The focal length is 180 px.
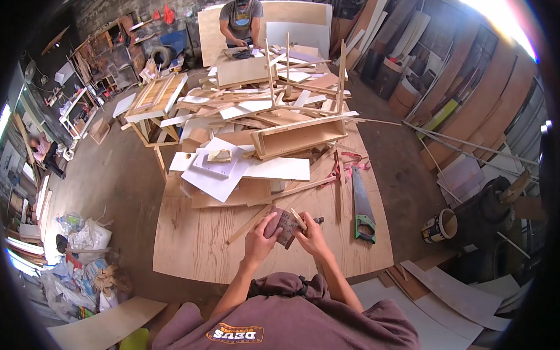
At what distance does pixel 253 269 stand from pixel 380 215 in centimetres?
72.1

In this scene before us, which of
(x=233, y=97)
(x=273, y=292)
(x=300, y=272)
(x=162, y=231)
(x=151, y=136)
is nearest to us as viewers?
(x=273, y=292)

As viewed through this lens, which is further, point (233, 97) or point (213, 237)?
point (233, 97)

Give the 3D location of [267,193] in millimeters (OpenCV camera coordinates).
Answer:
(-61, 90, 883)

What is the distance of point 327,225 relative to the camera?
83.2 cm

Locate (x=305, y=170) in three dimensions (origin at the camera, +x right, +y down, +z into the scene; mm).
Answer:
(116, -19, 822)

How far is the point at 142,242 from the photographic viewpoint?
129.9cm

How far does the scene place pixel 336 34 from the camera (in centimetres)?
279.0

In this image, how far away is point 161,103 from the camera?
152.8 centimetres

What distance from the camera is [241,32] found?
162.1 centimetres

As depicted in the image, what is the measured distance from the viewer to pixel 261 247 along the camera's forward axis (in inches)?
18.42

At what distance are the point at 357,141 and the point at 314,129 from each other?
0.36m

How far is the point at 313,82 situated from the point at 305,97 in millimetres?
294

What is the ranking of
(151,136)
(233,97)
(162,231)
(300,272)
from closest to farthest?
1. (300,272)
2. (162,231)
3. (233,97)
4. (151,136)

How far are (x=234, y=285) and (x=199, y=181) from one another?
1.675 feet

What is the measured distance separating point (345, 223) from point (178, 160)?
913mm

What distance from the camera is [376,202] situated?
884 millimetres

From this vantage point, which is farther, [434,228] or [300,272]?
[434,228]

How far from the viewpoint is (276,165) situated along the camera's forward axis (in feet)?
2.70

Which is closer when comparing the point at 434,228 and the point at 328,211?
the point at 328,211

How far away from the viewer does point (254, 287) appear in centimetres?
49.5

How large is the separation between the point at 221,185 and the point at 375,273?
1541 mm

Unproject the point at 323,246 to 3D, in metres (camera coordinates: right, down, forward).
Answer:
(0.116, 0.192, 0.452)
